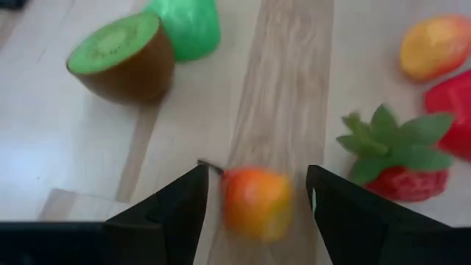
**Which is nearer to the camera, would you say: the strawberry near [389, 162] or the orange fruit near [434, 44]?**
strawberry

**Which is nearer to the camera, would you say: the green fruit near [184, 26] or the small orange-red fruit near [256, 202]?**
small orange-red fruit

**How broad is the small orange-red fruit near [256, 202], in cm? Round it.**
3

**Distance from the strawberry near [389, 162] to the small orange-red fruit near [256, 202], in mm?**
54

